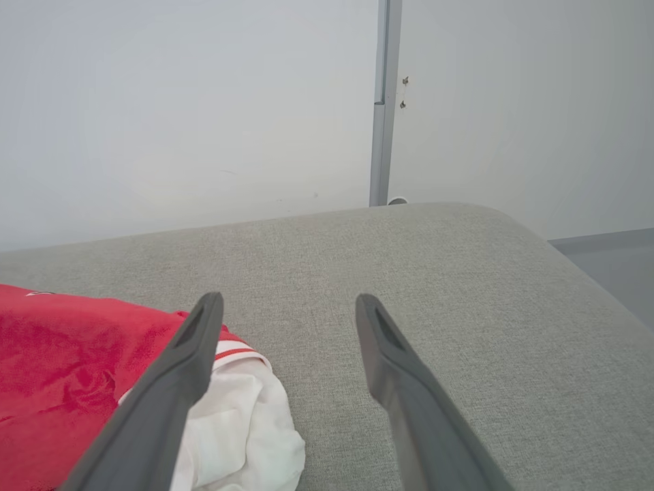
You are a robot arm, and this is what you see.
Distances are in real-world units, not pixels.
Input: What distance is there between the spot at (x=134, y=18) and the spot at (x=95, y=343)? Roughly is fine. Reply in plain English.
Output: The spot at (x=95, y=343) lies at a distance from the spot at (x=134, y=18) of about 0.45 m.
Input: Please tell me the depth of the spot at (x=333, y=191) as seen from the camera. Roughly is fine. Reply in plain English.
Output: The spot at (x=333, y=191) lies at roughly 0.62 m from the camera.
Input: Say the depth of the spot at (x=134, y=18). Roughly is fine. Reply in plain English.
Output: Looking through the camera, the spot at (x=134, y=18) is about 0.42 m away.
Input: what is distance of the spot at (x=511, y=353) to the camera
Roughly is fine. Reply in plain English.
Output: The photo places the spot at (x=511, y=353) at a depth of 0.26 m.
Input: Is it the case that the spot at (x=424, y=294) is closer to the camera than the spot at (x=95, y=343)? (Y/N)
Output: N
